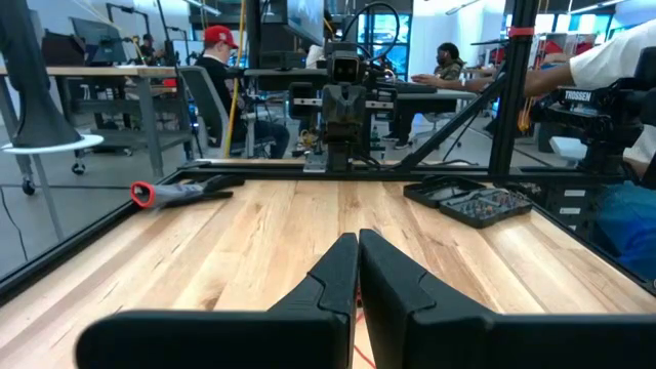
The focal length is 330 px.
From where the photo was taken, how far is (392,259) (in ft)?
0.265

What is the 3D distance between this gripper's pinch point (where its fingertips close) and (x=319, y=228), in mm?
437

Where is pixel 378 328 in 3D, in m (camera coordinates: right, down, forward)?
(0.012, 0.036, 0.085)

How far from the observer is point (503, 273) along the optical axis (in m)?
0.424

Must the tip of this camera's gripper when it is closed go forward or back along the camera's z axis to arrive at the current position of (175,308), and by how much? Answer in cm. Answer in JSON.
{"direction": "forward", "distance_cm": 24.8}

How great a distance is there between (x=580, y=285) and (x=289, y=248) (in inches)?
14.69

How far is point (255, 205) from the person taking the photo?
0.631m

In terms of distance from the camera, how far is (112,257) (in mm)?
452

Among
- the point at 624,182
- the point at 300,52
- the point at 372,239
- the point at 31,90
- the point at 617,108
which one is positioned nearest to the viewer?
the point at 372,239

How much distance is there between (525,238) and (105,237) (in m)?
0.649

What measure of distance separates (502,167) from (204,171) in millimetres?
681

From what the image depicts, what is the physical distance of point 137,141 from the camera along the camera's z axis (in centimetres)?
299.6

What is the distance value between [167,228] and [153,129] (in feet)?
8.202

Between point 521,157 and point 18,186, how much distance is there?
194.39 inches

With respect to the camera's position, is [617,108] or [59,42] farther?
[59,42]

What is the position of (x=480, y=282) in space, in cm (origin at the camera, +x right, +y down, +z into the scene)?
(18.3, 11.6, 40.5)

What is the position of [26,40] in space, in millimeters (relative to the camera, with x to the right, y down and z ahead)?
(-1386, -671, 1500)

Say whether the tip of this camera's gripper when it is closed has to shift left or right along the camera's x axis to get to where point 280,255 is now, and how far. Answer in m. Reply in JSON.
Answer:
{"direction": "left", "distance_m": 0.080}

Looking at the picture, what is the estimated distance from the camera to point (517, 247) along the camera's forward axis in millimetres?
482

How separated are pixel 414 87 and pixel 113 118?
145.97 inches

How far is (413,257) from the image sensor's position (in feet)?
1.505

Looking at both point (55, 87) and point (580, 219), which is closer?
point (580, 219)

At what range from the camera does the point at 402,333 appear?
0.221 ft

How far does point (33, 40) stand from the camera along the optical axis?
152.9cm

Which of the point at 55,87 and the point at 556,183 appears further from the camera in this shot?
the point at 55,87

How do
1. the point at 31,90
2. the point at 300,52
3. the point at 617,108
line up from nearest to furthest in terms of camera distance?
the point at 617,108 → the point at 300,52 → the point at 31,90

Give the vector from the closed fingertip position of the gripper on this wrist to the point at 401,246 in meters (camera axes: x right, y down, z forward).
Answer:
(0.093, 0.067, 0.377)
